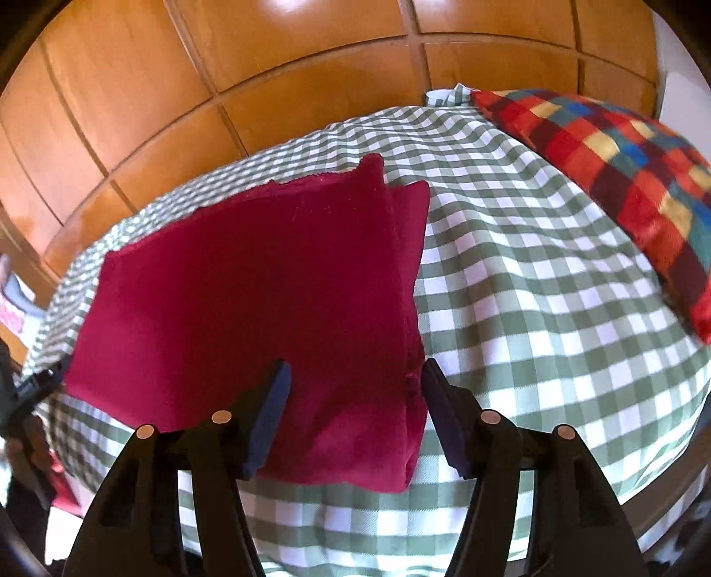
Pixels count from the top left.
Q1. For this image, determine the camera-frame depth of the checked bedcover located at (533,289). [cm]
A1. Somewhere near 15.1 cm.

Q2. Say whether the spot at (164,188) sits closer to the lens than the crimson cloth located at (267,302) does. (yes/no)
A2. No

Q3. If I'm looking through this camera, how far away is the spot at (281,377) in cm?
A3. I'd say 10.7 cm.

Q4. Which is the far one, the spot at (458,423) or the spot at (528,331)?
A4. I'd go with the spot at (528,331).

